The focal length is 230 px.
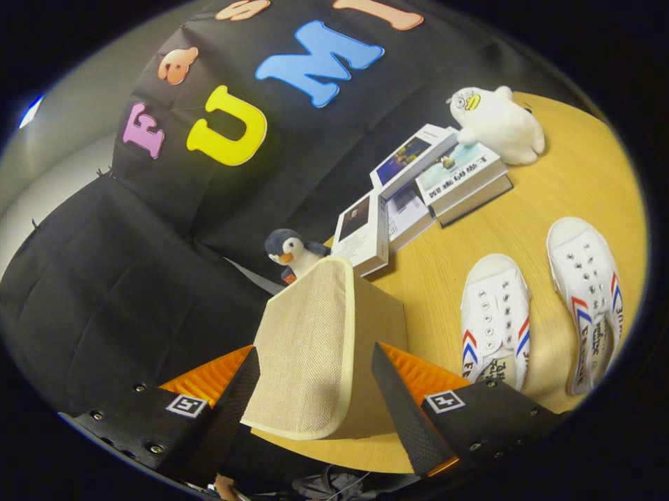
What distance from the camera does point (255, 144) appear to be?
722 millimetres

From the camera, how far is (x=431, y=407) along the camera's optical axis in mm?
61

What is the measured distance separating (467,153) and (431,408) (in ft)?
1.503

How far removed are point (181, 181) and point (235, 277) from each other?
604mm

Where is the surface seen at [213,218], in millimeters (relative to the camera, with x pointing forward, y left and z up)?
(969, 568, 179)

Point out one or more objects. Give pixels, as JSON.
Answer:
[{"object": "lidded storage box", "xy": [318, 347]}]

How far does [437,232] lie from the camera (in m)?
0.420

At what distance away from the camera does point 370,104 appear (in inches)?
23.59

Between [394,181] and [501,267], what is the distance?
330 mm

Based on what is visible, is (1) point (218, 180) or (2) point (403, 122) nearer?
(2) point (403, 122)

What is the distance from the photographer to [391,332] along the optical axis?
294mm

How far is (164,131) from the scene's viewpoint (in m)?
0.646

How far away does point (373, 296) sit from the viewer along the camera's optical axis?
29.8 centimetres

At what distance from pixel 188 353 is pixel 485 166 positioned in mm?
1124

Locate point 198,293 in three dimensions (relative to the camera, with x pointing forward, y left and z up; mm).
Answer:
(878, 603, -217)

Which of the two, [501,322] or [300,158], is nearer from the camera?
[501,322]

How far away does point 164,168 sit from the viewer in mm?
770
